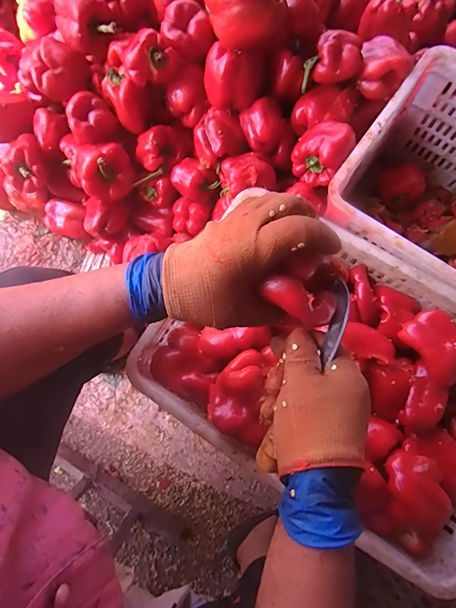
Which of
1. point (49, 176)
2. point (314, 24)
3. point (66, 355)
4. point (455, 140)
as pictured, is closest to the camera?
point (66, 355)

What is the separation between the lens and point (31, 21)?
2.453 ft

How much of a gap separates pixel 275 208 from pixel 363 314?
0.316 m

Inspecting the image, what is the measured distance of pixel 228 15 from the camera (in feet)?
1.654

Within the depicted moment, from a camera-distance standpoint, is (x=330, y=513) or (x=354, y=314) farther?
(x=354, y=314)

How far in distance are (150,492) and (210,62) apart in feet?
2.672

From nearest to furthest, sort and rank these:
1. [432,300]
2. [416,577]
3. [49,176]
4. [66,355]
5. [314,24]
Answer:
[66,355], [416,577], [432,300], [314,24], [49,176]

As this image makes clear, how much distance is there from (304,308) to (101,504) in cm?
69.8

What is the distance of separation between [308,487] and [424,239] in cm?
67.0

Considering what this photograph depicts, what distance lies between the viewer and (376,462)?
0.494 meters

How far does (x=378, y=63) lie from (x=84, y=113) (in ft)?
1.696

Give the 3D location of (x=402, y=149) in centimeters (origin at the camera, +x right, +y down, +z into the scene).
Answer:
(39.3, -34.9, 77.8)

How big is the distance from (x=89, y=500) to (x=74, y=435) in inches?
5.20

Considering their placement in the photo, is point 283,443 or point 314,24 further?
point 314,24

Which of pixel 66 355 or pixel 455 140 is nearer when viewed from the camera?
pixel 66 355

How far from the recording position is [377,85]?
584 mm

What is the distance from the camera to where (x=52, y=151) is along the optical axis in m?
0.739

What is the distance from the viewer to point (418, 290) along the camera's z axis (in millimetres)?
522

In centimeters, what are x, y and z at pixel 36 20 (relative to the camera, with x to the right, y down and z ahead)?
(-41.1, -61.1, 75.2)

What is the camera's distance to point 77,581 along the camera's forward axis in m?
0.222

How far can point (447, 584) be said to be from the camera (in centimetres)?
43.2

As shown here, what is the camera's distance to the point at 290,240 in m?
0.251

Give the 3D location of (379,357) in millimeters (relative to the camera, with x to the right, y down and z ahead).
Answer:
(209, 73, 482)
